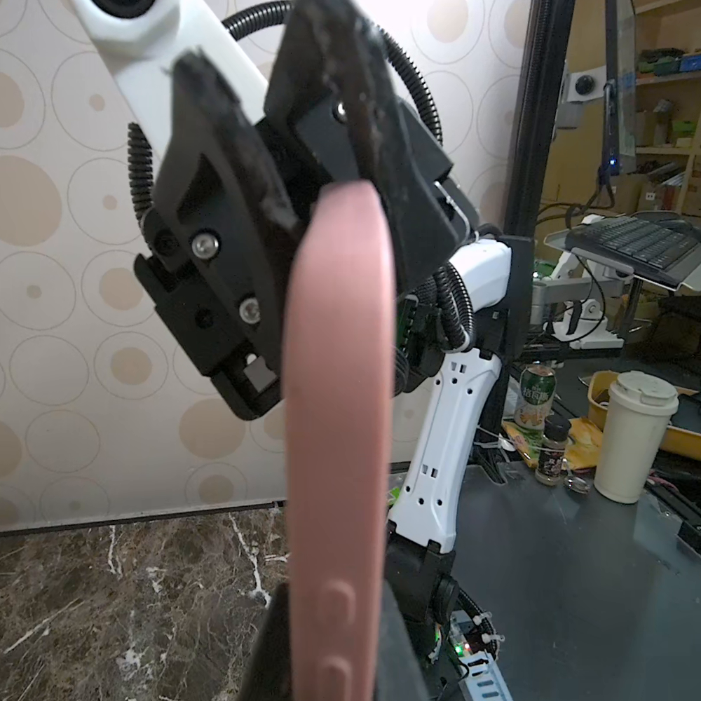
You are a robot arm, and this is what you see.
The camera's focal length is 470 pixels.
Reply with right or left: which side of the pink soft phone case at pixel (352, 531) is the yellow tray at pixel (684, 443) on in the image?
Right
is the yellow tray at pixel (684, 443) farther from the camera than the pink soft phone case at pixel (352, 531) or closer? one word please
Farther
For a robot that picked up the white cup, which way would it carry it to reach the pink soft phone case at pixel (352, 531), left or right in the frame?
Left
The white cup is the goal; which way does the pink soft phone case at pixel (352, 531) move relative to the camera: farther or closer?
Farther
